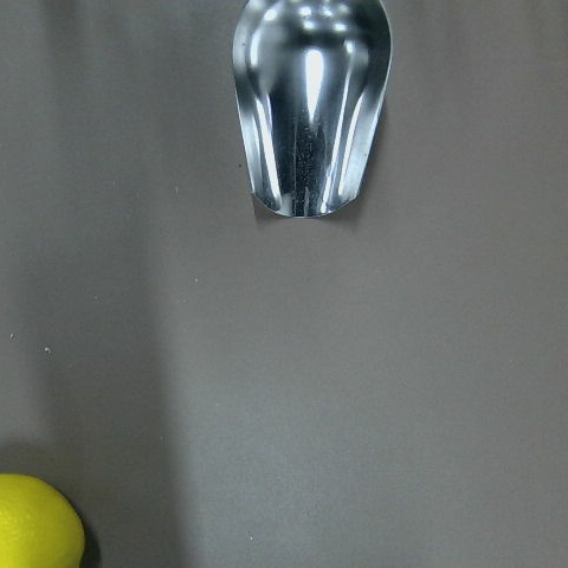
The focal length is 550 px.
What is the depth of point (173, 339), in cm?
37.7
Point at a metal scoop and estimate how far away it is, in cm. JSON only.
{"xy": [310, 58], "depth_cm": 34.3}
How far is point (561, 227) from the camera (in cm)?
36.4
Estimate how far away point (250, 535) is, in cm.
38.0
